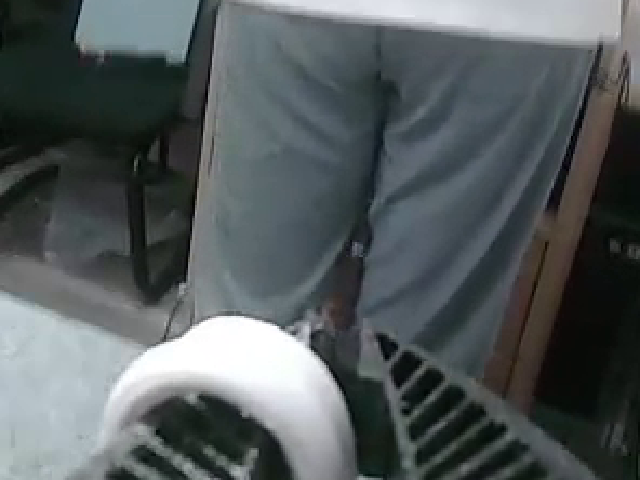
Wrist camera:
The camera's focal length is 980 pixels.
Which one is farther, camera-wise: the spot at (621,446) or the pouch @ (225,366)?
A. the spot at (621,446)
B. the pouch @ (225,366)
A. the spot at (621,446)
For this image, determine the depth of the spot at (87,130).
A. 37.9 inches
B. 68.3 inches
B. 68.3 inches
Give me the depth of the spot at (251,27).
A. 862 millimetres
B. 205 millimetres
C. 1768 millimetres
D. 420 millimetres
A. 862 millimetres
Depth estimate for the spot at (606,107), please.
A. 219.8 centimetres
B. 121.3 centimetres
B. 121.3 centimetres
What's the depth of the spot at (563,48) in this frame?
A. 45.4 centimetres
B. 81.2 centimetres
B. 81.2 centimetres
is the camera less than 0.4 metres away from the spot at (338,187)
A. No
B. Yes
A. No
